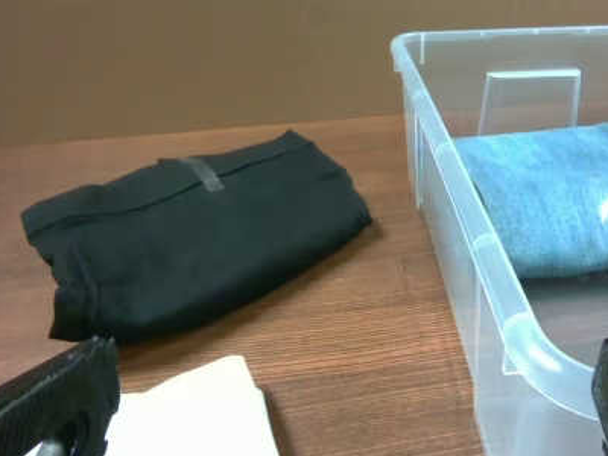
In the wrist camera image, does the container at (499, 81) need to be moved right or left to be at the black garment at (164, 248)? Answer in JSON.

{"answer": "left"}

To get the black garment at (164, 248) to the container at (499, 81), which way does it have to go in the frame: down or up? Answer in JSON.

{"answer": "up"}

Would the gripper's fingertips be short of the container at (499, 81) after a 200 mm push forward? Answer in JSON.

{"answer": true}

